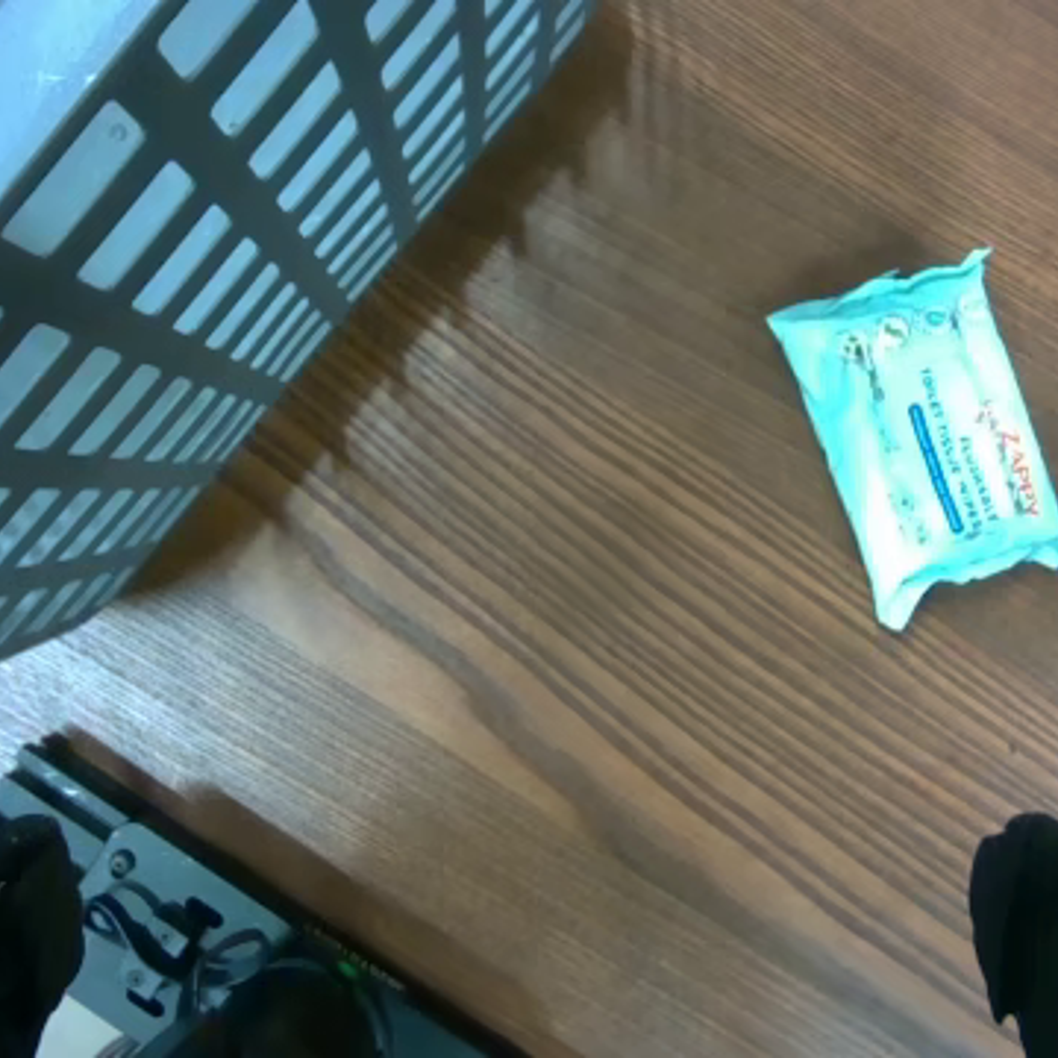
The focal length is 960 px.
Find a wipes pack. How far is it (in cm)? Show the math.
Pixel: (894, 348)
Opposite edges: (875, 280), (975, 578)
Span in pixels = √((975 − 875)² + (578 − 280)²) = 314 px
Actual span ≈ 11.5 cm
Distance from the camera = focal length × actual span / span in pixels = 960 × 11.5 / 314 = 35.2 cm
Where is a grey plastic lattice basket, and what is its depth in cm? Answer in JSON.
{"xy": [136, 177], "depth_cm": 15.6}
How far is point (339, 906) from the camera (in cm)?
37.6
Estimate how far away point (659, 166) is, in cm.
37.8
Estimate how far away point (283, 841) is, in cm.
37.7
